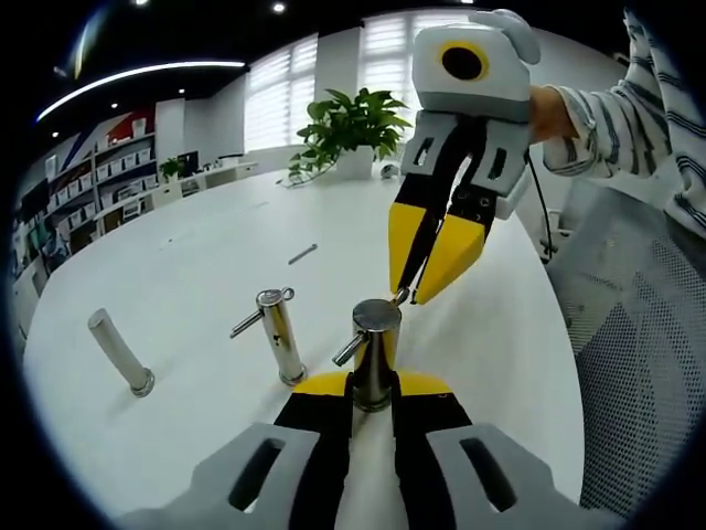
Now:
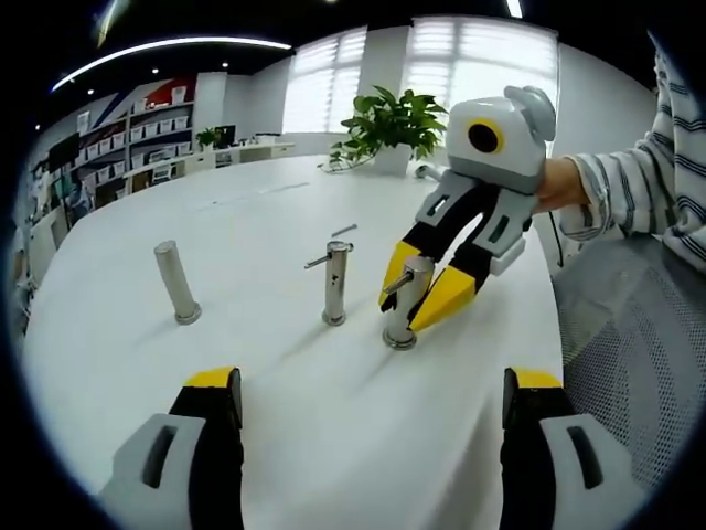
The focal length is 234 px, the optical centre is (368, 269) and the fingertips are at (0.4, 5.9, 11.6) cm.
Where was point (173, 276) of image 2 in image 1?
[114, 347]
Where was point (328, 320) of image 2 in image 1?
[287, 381]
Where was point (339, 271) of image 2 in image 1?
[278, 329]
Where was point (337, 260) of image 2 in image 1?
[271, 317]
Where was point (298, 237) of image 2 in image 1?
[257, 267]
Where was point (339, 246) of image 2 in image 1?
[271, 300]
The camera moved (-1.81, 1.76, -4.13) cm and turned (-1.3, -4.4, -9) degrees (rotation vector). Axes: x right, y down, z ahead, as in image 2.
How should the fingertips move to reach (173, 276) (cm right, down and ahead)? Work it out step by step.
Same point in image 1: (114, 347)
Lens distortion: too large to triangulate
Depth by eye ≈ 12.6 cm
Right of the camera ≈ -14.1 cm
Down from the camera ≈ 0.5 cm
From the fingertips = (right, down, depth) - fingertips = (-14.1, 0.5, 12.6) - (0.4, 5.9, 11.6) = (-14.5, -5.4, 1.0) cm
Is that point where the fingertips would close? no
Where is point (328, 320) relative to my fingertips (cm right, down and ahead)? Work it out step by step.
Same point in image 1: (287, 381)
Lens distortion: too large to triangulate
Depth by eye ≈ 17.3 cm
Right of the camera = (x - centre x) × depth / focal length = (328 - 368) × 17.3 / 234 = -3.0 cm
Down from the camera = (y - centre y) × depth / focal length = (320 - 269) × 17.3 / 234 = 3.8 cm
From the fingertips = (right, down, depth) - fingertips = (-3.0, 3.8, 17.3) - (0.4, 5.9, 11.6) = (-3.4, -2.1, 5.7) cm
Is that point where the fingertips would close? no
